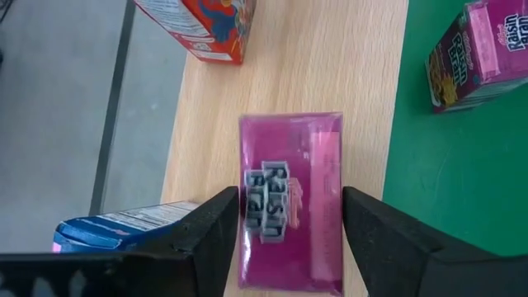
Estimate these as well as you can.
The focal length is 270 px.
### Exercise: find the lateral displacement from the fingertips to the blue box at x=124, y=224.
9 cm left

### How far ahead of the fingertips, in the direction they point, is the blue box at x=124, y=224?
3 cm

